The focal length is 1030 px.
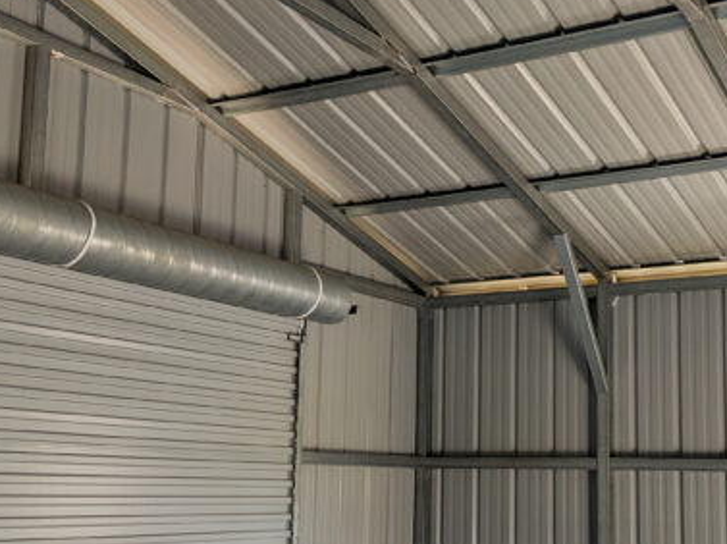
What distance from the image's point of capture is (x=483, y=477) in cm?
847

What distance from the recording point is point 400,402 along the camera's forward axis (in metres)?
8.64

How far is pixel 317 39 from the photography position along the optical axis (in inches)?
246

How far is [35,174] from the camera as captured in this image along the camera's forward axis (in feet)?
19.4

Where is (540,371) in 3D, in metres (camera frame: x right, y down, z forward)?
(1.45, 0.81, 8.36)

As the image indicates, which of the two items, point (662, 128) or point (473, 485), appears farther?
point (473, 485)

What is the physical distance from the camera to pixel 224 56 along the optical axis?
6664mm

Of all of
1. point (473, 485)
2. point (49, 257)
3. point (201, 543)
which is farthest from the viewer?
point (473, 485)

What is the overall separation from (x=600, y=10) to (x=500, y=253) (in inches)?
115

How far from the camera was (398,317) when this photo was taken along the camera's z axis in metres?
8.75

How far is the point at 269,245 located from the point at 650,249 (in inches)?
112

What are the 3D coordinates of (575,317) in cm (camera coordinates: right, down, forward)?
(167, 36, 805)

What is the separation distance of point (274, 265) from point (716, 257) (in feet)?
10.9

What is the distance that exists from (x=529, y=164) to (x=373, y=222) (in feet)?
5.26

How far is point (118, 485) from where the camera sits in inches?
241

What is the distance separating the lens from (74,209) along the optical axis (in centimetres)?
568

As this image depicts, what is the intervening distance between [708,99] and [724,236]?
1649 millimetres

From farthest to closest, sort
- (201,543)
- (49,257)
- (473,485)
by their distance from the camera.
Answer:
(473,485)
(201,543)
(49,257)

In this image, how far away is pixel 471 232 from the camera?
7.97 metres

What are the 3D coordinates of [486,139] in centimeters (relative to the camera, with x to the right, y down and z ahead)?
(81, -85, 677)

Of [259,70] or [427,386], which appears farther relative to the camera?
[427,386]

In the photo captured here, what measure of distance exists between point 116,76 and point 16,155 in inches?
36.0

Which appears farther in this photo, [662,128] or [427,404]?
[427,404]
